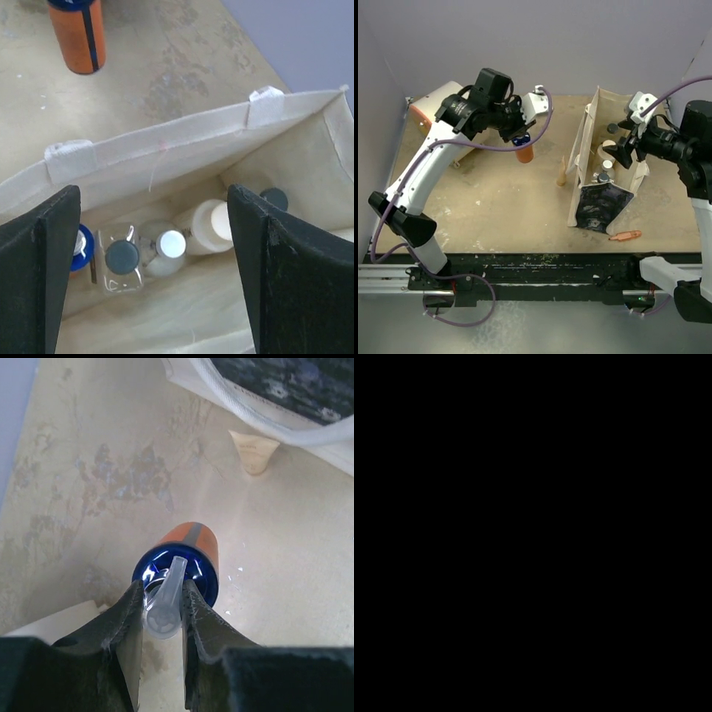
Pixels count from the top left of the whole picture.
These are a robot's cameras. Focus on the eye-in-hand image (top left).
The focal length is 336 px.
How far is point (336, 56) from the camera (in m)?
0.611
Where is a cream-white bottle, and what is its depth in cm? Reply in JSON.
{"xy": [206, 226], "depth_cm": 42.3}
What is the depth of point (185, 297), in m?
0.399
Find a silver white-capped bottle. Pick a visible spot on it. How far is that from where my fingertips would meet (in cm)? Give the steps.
Where the fingertips would meet: at (153, 189), depth ≈ 15.0 cm
Silver white-capped bottle: at (168, 248), depth ≈ 37.4 cm
Forward = object depth - fingertip depth = 37.4 - 15.0 = 22.4 cm
Right of the fingertips ≈ 1.4 cm
Down from the fingertips ≈ 8.9 cm
Distance = √(forward² + right² + down²) = √(22.4² + 1.4² + 8.9²) = 24.1 cm
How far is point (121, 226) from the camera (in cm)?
37.7
